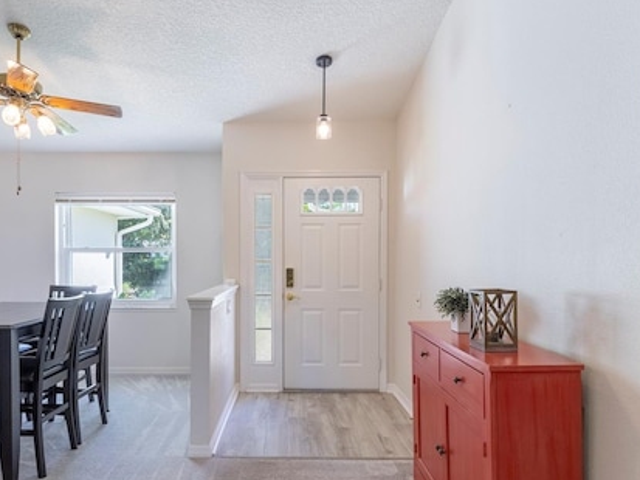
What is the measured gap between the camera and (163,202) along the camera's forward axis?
14.6 feet

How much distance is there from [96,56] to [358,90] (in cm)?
201

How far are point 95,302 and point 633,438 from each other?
2.86m

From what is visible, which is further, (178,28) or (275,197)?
(275,197)

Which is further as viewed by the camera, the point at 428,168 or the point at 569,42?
the point at 428,168

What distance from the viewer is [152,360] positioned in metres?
4.27

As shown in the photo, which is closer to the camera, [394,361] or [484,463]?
[484,463]

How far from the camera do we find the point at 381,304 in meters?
3.86

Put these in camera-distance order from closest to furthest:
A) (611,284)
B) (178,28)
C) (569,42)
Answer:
(611,284)
(569,42)
(178,28)

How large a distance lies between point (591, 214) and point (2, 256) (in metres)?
5.27

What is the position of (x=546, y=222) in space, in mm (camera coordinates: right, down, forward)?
(855, -59, 1650)

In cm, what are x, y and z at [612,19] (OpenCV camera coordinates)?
(88, -66, 138)

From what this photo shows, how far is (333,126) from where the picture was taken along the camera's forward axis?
395cm

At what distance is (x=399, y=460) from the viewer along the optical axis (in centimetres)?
241

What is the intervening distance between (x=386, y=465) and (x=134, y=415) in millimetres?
1988

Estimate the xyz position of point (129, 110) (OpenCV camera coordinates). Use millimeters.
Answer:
(-1720, -1146, 3562)

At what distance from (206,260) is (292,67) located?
2.25 meters

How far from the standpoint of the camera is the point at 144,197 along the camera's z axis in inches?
174

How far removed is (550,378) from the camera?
135cm

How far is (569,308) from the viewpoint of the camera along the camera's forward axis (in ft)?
4.93

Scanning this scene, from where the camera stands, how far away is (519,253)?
6.00 feet

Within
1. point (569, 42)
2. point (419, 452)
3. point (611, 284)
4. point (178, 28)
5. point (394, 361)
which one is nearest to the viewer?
point (611, 284)

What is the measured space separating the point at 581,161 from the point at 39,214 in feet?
16.1
